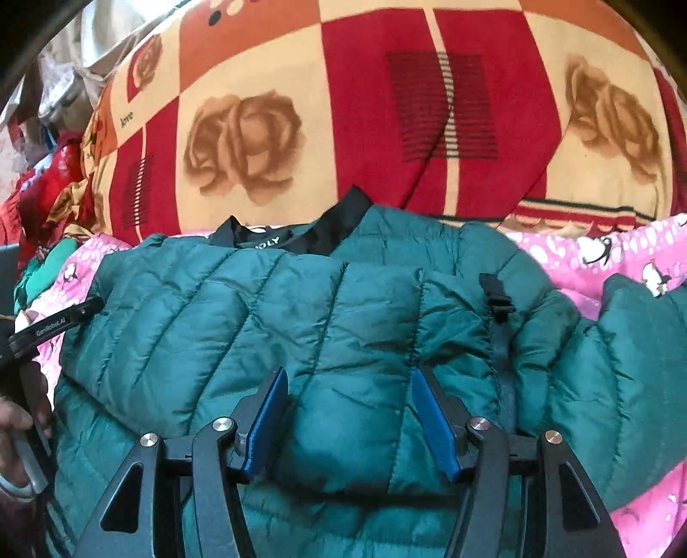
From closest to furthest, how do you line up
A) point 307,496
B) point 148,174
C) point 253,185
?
point 307,496
point 253,185
point 148,174

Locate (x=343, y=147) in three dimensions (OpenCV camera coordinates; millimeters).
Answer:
(-3, -167, 246)

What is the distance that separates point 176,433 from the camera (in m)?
0.103

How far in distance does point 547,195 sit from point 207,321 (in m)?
0.324

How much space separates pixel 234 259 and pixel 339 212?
0.096 m

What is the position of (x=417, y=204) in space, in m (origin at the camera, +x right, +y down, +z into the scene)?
(0.072, -0.101, 0.248)

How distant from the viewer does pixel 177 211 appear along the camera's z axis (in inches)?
13.12

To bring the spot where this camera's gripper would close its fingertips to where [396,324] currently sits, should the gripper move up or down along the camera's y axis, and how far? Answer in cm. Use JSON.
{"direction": "up", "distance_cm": 2.6}

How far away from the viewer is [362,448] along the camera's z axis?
103mm

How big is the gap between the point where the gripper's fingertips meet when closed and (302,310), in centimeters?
4.6

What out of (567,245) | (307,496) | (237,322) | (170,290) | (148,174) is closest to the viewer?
(307,496)

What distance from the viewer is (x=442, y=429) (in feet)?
0.254

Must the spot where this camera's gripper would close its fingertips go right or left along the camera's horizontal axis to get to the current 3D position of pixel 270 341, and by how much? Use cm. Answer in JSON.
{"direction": "left", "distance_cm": 4.2}

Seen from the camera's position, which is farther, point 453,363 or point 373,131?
point 373,131

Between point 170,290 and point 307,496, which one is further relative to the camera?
point 170,290

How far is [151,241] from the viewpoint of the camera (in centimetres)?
26.4

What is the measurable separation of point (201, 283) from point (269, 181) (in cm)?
17.5

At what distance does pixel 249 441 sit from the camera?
0.226ft

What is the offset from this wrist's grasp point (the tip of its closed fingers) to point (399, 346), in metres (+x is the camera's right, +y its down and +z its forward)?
(0.026, -0.015, 0.004)

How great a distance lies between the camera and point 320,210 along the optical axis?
0.278 m

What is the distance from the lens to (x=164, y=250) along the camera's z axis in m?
0.207

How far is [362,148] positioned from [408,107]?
6.9 centimetres

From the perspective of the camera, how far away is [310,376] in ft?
0.419

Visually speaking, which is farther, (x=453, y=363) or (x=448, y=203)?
(x=448, y=203)

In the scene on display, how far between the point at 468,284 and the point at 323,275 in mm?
89

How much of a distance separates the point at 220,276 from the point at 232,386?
83mm

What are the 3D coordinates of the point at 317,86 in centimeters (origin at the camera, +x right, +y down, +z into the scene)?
(-3.2, -24.6, 22.4)
